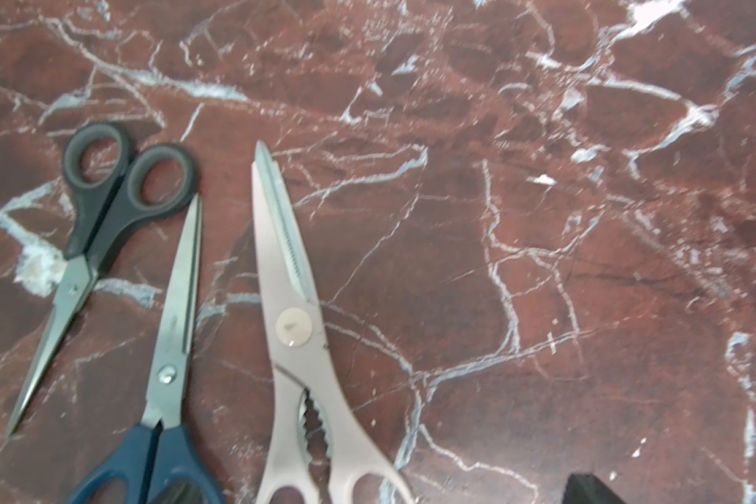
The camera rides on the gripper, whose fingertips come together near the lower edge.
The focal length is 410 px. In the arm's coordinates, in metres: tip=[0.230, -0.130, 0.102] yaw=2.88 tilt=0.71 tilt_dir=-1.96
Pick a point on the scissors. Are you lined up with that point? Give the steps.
Scissors: pixel (295, 334)
Where the gripper would land, going straight down: (362, 431)
Error right in the picture ≈ -0.030 m
Error up in the picture ≈ 0.040 m
Picture right, in the arm's axes = (cos(yaw), sin(yaw)) = (cos(2.88), sin(2.88)) = (-0.966, 0.259)
Picture up, in the arm's axes = (-sin(yaw), cos(yaw)) = (-0.259, -0.966)
Move = error right · picture right + error up · picture up = -0.030 · (-0.966, 0.259) + 0.040 · (-0.259, -0.966) = (0.019, -0.046) m
Goal = tip + move = (0.230, -0.130) + (0.019, -0.046) = (0.249, -0.176) m
Length of the move = √(0.019² + (-0.046)²) = 0.050 m
Lined up (within 0.02 m)? 0.050 ≥ 0.02, so no
